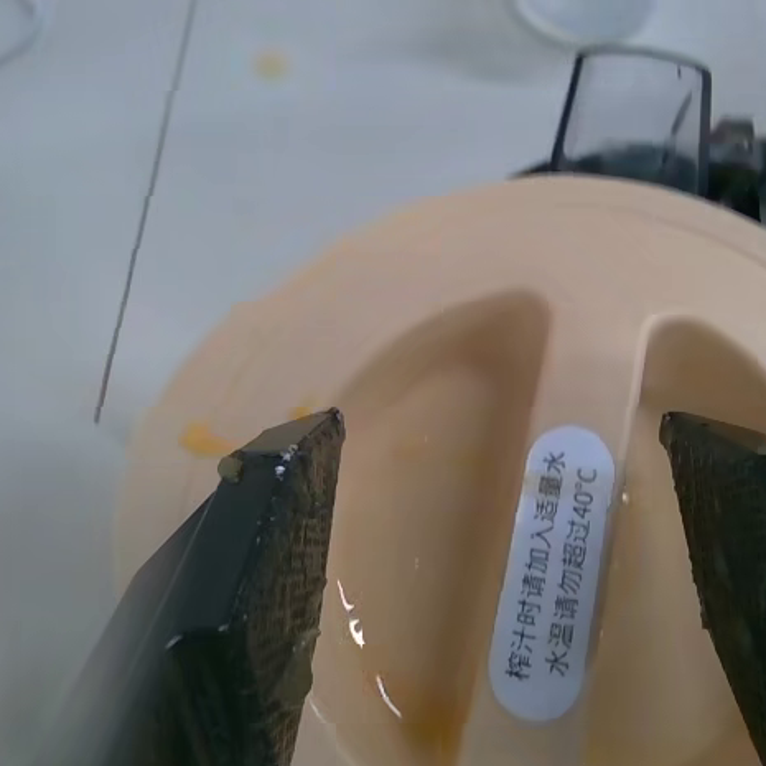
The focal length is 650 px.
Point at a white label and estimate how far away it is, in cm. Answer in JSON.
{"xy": [542, 631], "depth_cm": 9.0}
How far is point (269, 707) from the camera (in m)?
0.07
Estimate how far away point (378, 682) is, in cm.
10.7
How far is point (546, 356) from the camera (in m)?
0.11
